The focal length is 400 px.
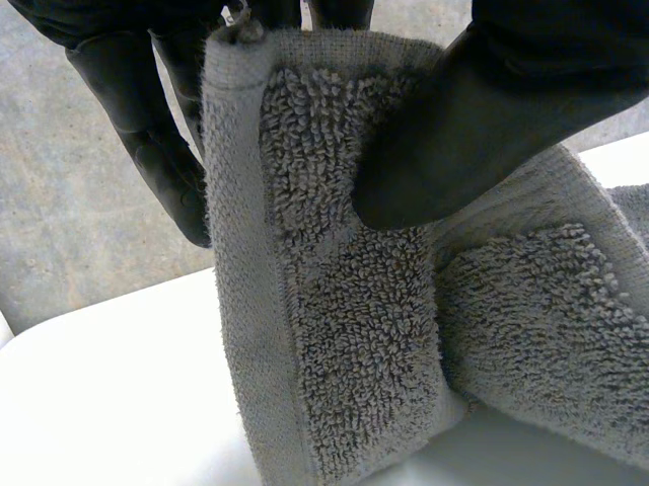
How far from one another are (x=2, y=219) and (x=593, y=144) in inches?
39.07

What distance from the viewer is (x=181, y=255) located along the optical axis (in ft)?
1.962

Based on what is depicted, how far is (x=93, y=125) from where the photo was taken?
1.726 ft

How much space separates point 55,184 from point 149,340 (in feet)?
0.924

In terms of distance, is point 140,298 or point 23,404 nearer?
point 23,404

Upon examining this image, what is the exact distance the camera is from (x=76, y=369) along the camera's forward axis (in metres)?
0.399

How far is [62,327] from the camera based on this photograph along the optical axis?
51.7 centimetres

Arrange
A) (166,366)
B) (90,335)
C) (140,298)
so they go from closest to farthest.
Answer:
(166,366) < (90,335) < (140,298)

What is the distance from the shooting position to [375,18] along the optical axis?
0.597 metres

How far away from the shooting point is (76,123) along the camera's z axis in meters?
0.520

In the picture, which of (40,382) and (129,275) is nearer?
(40,382)

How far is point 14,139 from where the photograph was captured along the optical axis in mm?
506

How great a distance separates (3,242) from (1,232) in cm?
1.4

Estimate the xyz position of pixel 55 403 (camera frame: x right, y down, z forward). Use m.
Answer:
(-0.239, 0.139, 0.349)

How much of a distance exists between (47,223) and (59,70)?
20.1 centimetres

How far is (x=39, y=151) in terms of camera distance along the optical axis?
0.516 meters

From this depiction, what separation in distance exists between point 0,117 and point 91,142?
0.338 ft

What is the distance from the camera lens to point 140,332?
0.438 m

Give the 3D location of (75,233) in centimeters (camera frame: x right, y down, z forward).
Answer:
(-34.9, -1.8, 55.2)

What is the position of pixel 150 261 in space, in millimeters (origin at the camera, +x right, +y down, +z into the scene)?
(-259, 23, 589)

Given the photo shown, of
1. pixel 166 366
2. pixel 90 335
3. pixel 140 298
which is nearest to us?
pixel 166 366

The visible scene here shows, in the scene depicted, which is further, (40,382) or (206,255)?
(206,255)
